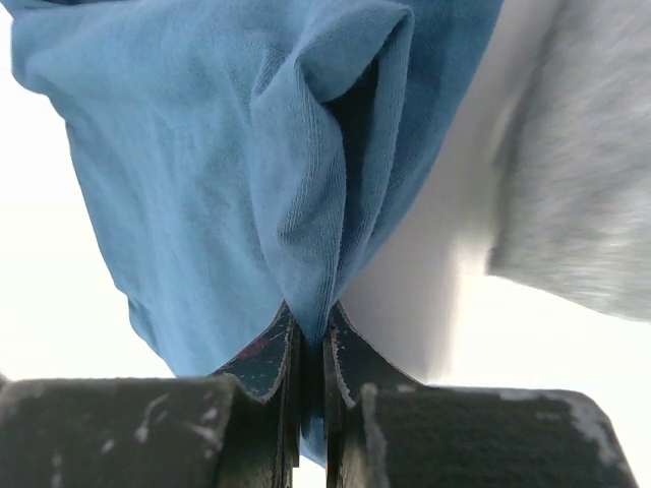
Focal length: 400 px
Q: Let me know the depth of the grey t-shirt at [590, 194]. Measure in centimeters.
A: about 11.6 cm
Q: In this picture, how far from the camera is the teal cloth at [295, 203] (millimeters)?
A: about 105 mm
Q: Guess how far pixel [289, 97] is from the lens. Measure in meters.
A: about 0.102 m
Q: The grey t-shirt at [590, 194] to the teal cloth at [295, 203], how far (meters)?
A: about 0.087 m
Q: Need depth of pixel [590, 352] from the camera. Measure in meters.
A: about 0.152 m
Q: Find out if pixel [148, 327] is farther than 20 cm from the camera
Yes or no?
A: yes
